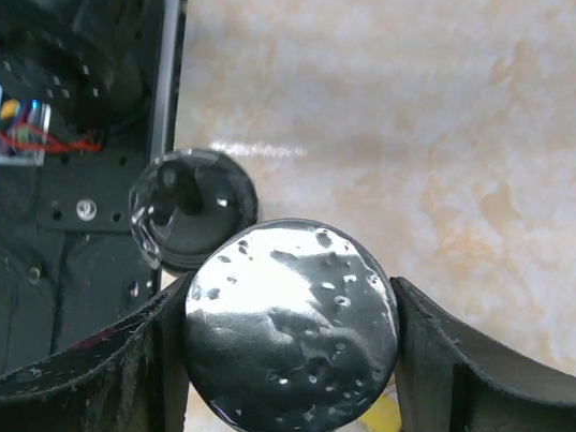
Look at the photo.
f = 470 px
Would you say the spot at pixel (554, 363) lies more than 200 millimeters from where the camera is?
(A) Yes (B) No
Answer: A
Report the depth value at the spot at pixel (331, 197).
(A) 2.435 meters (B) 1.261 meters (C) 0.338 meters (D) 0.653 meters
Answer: C
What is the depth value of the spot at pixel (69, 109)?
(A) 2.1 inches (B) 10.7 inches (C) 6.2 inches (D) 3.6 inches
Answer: B
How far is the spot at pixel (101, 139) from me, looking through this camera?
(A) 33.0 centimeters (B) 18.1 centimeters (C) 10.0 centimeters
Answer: A
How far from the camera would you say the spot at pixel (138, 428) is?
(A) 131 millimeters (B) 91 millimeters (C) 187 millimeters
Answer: B
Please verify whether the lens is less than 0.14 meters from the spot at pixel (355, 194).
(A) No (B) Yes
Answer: A
